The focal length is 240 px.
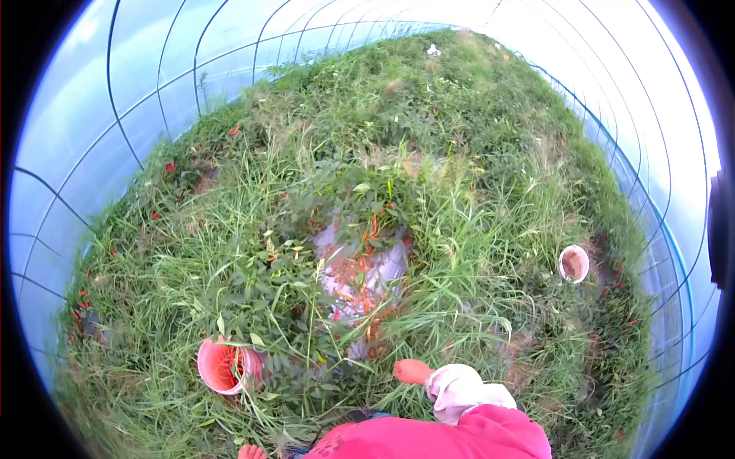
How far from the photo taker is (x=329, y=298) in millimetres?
1102

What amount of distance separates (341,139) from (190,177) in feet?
4.80

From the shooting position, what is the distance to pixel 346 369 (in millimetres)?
1137

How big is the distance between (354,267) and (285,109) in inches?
60.43

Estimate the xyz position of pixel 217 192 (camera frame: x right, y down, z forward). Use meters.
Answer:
(-1.225, -0.312, 1.600)

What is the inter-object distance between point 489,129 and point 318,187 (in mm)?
2015

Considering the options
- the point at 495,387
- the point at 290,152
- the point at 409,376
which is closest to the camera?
the point at 495,387

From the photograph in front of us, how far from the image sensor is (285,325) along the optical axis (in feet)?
3.08

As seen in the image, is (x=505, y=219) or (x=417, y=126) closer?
(x=505, y=219)

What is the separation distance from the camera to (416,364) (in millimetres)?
549

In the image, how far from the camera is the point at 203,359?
31.71 inches

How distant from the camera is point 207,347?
2.691 ft

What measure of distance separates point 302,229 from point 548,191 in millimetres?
1945

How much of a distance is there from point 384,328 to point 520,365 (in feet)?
3.24

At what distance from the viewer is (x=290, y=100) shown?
199.1 cm

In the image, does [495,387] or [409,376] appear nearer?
[495,387]

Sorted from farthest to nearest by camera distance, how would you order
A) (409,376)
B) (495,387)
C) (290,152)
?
1. (290,152)
2. (409,376)
3. (495,387)

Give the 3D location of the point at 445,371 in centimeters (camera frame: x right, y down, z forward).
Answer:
(18.2, 33.5, 46.9)

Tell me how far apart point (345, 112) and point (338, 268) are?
4.989 ft

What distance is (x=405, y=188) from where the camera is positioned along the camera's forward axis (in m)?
1.44

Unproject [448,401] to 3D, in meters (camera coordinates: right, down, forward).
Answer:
(0.170, 0.365, 0.383)

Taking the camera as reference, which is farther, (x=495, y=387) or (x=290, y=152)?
(x=290, y=152)

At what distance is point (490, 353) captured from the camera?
1212 mm
